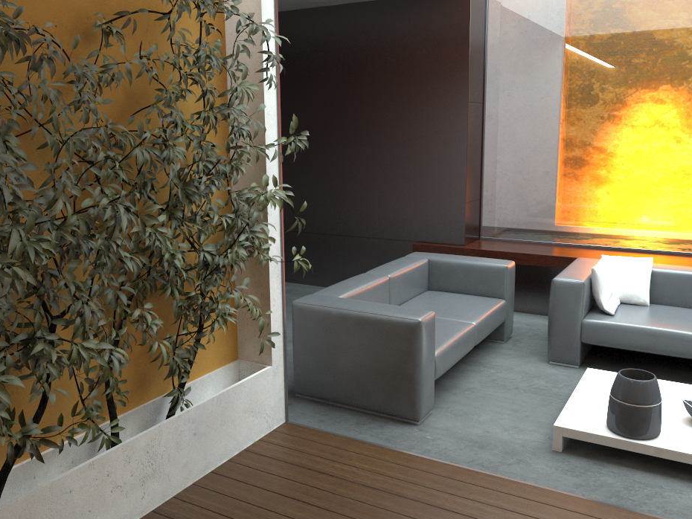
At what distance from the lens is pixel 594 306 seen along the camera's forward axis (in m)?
5.11

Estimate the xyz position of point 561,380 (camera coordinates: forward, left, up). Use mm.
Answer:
(4654, -1507, -846)

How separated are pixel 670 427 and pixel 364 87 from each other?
14.5ft

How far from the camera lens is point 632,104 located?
597cm

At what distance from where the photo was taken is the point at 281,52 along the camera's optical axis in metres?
7.15

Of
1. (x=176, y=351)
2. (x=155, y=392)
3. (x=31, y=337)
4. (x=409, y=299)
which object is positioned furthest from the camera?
(x=409, y=299)

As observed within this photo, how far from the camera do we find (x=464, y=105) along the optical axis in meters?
6.25

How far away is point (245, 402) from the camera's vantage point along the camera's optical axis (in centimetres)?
364

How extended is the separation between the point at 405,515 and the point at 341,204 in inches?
175

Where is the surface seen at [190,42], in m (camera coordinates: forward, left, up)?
(3.11, 0.74, 1.03)

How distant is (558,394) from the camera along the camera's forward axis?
441cm

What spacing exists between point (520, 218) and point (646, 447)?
354cm

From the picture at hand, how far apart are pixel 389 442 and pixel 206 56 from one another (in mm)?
2299

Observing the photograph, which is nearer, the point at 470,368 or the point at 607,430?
the point at 607,430

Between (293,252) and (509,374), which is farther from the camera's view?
(509,374)

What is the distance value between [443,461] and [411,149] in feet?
12.4

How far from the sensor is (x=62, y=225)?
232 centimetres

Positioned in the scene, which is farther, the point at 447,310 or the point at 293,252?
the point at 447,310

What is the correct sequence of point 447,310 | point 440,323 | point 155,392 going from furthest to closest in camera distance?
point 447,310, point 440,323, point 155,392

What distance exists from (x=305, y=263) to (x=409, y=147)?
3329mm

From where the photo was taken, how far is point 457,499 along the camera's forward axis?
124 inches

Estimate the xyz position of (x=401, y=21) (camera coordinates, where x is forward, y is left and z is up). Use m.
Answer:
(6.41, -0.54, 2.32)

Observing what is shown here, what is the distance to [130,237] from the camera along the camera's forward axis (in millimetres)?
3059
